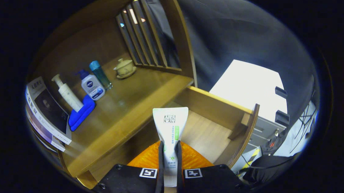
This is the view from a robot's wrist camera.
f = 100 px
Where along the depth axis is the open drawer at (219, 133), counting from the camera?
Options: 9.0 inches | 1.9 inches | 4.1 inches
9.0 inches
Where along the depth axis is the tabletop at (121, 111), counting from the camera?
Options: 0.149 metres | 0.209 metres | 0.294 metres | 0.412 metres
0.209 metres
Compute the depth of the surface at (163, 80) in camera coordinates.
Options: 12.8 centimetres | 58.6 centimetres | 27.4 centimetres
27.4 centimetres
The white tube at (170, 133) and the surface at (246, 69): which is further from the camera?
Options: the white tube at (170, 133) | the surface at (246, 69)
the surface at (246, 69)
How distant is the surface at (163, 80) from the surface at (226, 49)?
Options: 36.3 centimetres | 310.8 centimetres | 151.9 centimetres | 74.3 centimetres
74.3 centimetres
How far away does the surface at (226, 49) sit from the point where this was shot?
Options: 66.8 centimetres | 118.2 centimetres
66.8 centimetres
